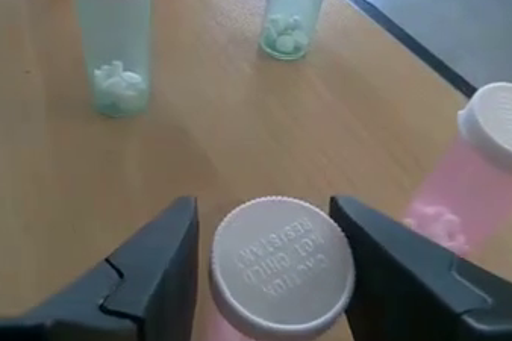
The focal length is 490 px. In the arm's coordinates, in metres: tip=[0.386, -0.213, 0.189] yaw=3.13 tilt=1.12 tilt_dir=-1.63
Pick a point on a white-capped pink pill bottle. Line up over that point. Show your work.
White-capped pink pill bottle: at (271, 290)
Spot straight below the gripper: (244, 307)
Gap right in the picture ≈ -0.004 m
Gap up in the picture ≈ -0.024 m, after correcting for the viewing angle (in raw pixels, the point is above the landing spot)
Picture right, in the arm's axes = (cos(yaw), sin(yaw)) = (cos(3.13), sin(3.13)) = (-1.000, 0.012)
Picture up, in the arm's axes = (-sin(yaw), cos(yaw)) = (-0.012, -1.000)
Move = gap right × picture right + gap up × picture up = -0.004 × (-1.000, 0.012) + (-0.024) × (-0.012, -1.000) = (0.004, 0.024) m
New position = tip + move = (0.386, -0.213) + (0.004, 0.024) = (0.390, -0.189) m
Distance to move = √(0.004² + 0.024²) = 0.024 m
Lined up before the move (within 0.02 m)? 0.024 ≥ 0.02, so no
